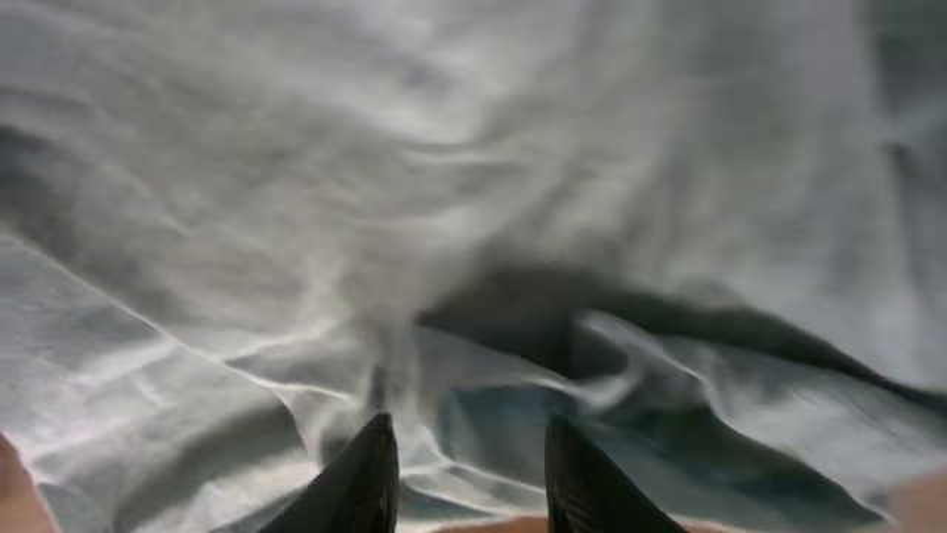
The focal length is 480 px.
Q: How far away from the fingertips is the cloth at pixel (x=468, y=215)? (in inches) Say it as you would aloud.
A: Two inches.
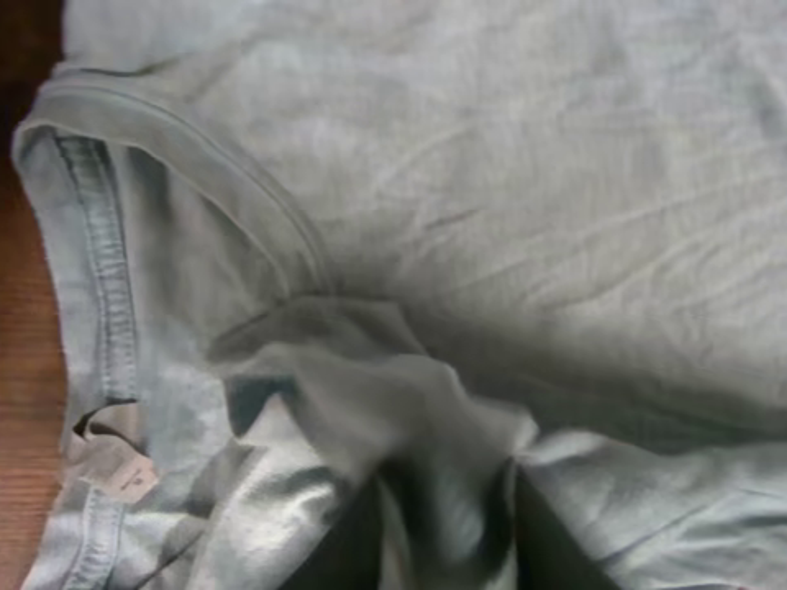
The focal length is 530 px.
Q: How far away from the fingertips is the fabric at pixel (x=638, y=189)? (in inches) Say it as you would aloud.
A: Six inches.
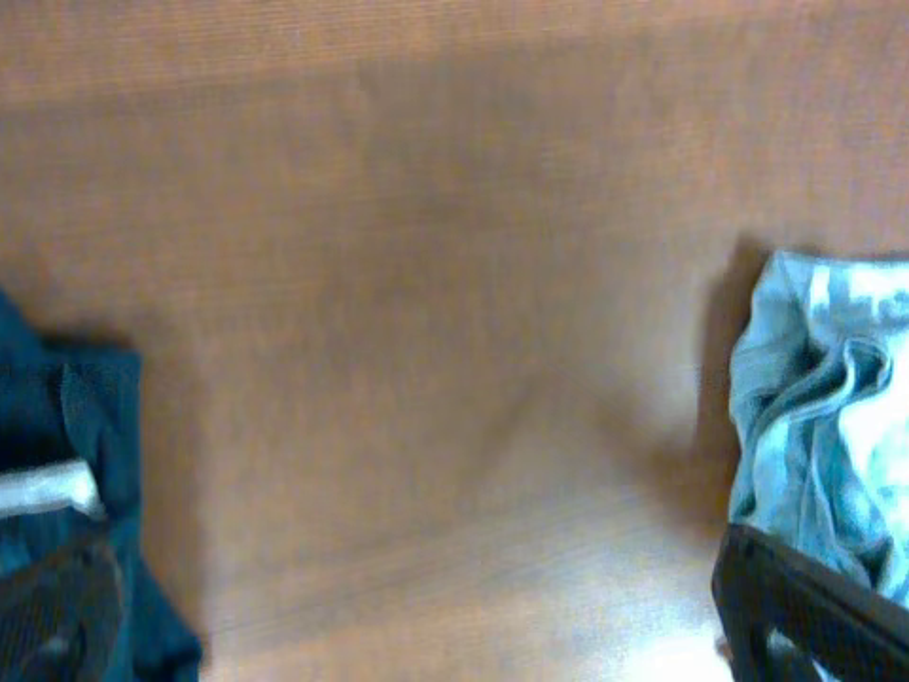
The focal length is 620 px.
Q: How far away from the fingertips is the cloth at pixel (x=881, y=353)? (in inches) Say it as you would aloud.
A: Eleven inches.
